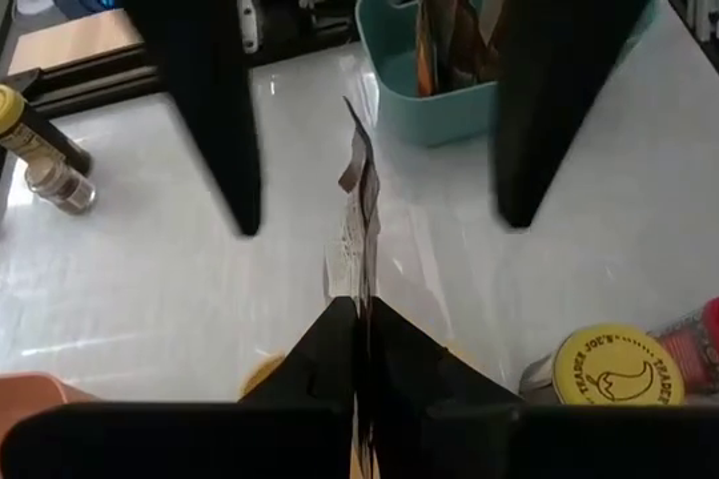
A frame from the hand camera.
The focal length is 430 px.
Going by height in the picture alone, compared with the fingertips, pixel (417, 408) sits lower.
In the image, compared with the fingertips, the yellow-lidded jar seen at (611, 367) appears lower.
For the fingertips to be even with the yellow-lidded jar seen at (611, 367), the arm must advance 6.8 cm.
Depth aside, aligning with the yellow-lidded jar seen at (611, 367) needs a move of 12.3 cm right and 6.4 cm down.
